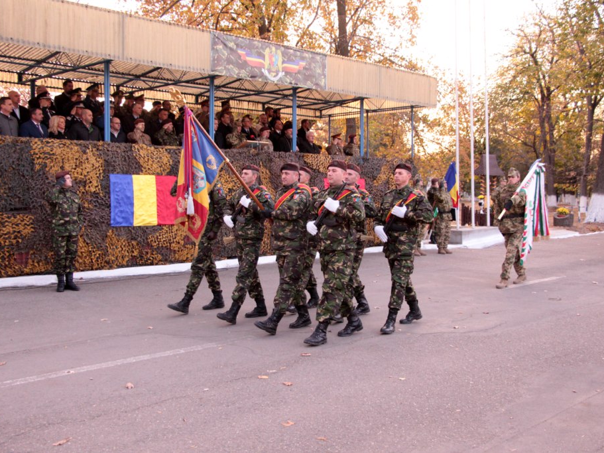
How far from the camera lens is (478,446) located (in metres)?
3.95

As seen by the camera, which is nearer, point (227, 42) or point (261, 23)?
point (227, 42)

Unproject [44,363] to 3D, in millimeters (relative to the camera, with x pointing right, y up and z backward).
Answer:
(-2457, -1311, -5795)

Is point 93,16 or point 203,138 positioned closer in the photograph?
point 203,138

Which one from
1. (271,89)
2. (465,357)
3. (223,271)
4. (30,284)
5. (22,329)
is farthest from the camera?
(271,89)

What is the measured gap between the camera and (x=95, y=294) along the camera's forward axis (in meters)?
9.64

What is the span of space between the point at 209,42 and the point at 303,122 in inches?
194

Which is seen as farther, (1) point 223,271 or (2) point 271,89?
(2) point 271,89

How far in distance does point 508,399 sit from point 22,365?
441 centimetres

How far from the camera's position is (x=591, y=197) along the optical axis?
2741 centimetres

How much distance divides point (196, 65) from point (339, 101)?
7036 mm

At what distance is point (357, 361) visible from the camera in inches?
231

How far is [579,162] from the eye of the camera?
48.5 m

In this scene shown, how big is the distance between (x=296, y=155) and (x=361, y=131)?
2877 mm

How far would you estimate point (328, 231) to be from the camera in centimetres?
662

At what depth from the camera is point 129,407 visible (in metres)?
4.61

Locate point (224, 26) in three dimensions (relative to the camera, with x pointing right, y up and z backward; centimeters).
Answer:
(-310, 802, -2417)

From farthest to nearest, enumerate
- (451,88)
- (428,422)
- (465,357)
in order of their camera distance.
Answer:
(451,88) > (465,357) > (428,422)

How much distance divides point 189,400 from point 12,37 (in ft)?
26.7

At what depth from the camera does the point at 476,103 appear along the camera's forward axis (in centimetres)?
4238

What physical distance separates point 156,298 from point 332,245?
3870 mm

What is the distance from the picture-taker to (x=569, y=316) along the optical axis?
26.2ft

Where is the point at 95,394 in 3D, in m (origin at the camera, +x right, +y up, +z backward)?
(-1.67, -1.36, -4.91)
